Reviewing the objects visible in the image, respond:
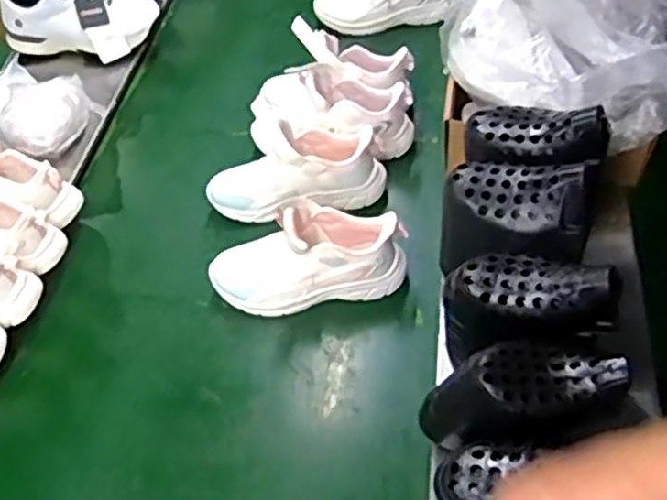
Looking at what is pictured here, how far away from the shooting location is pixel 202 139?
1.17 m

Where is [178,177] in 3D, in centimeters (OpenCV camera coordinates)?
(-24.7, -11.6, 110.8)

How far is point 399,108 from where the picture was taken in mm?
1061

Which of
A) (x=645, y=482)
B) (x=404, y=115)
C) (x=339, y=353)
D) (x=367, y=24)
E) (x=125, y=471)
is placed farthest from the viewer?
(x=367, y=24)

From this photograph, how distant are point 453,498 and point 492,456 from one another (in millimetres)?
48

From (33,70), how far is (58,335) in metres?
0.65

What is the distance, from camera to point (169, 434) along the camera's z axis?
812mm

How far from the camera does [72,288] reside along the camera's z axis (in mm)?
987

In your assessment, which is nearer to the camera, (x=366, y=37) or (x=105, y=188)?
(x=105, y=188)

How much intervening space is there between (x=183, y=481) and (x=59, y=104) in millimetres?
656

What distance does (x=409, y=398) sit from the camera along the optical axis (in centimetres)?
83.4

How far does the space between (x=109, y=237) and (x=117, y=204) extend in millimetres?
66

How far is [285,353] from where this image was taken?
34.96 inches

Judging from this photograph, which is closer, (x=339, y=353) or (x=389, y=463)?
(x=389, y=463)

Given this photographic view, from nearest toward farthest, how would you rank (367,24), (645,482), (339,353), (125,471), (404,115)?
1. (645,482)
2. (125,471)
3. (339,353)
4. (404,115)
5. (367,24)

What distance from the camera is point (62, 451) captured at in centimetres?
79.4

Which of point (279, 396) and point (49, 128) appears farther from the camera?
point (49, 128)

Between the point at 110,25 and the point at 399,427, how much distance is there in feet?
2.94

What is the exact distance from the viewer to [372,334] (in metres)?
0.90

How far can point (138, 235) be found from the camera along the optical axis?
3.396ft

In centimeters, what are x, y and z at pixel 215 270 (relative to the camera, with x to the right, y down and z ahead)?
(-15.5, 2.7, 91.3)

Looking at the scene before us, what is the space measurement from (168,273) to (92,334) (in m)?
0.13

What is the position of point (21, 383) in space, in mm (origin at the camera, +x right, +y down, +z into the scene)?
(-394, 168, 872)
